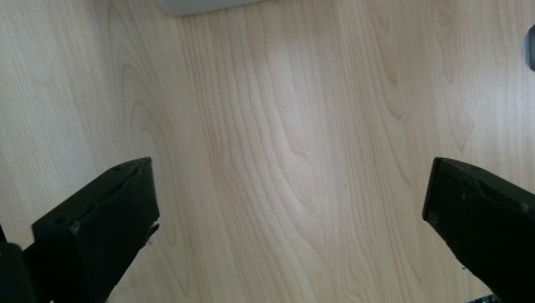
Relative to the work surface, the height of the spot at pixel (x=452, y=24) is 0.0 inches.
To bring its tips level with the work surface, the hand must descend 5.0 inches.
